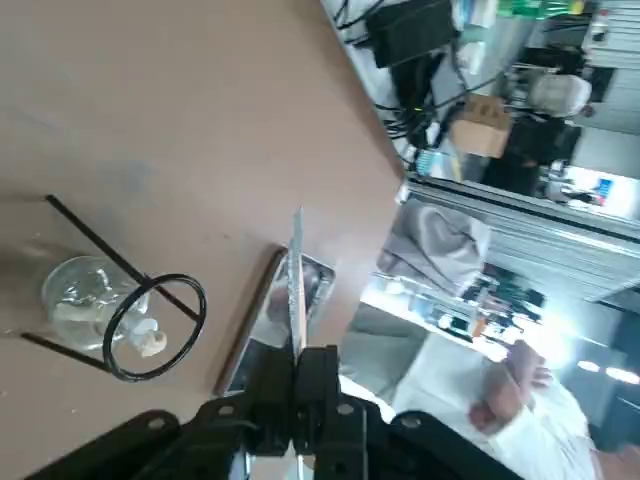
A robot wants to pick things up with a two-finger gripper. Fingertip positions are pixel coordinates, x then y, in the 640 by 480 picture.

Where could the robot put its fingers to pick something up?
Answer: [[88, 363], [173, 261]]

